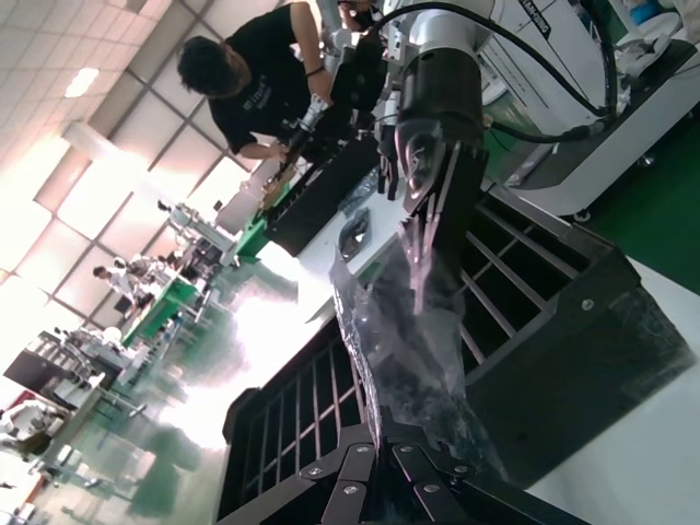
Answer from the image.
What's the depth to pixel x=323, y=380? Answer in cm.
approximately 64.5cm
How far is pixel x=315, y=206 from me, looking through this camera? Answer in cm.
approximately 159.0cm
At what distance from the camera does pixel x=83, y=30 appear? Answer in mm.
approximately 5461mm
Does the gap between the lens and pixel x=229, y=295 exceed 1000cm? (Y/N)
N
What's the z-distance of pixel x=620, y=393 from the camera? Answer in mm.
approximately 393mm
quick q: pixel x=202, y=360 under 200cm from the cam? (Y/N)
N
